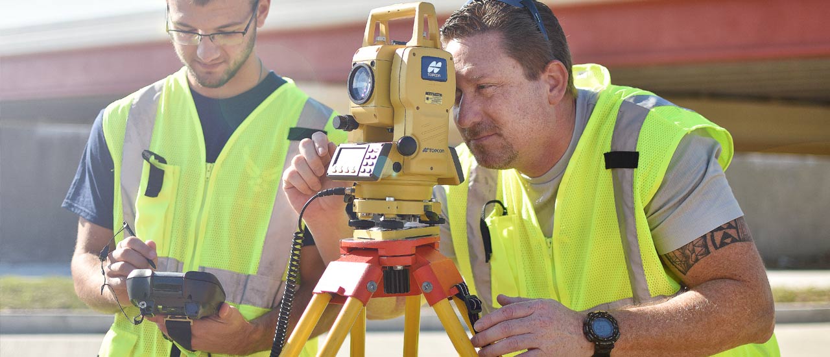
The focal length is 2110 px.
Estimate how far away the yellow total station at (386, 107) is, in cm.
301.2
